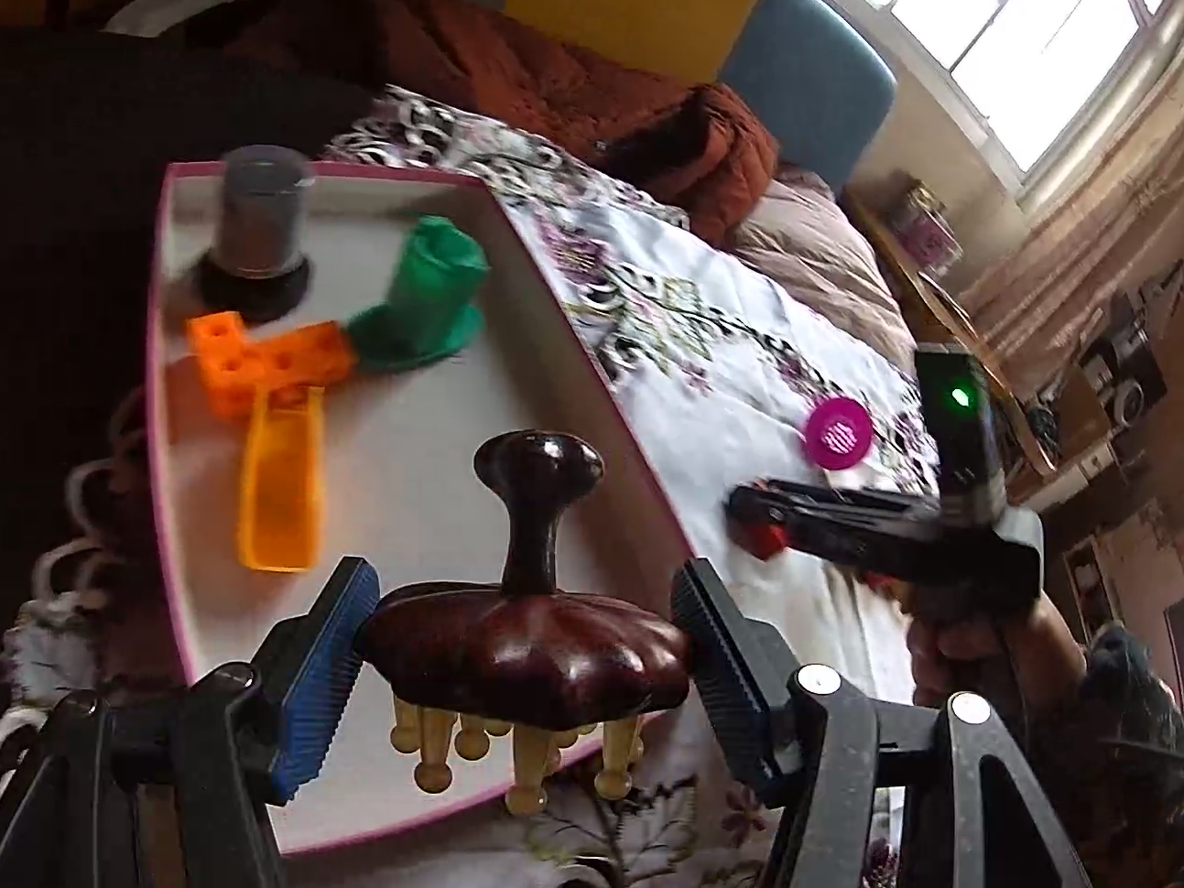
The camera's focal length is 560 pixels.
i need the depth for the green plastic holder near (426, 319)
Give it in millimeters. 235 mm.
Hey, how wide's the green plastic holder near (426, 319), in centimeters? 6.9 cm.
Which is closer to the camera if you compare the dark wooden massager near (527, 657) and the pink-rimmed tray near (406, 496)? The dark wooden massager.
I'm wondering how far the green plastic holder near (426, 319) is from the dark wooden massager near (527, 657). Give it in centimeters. 18.2 cm.
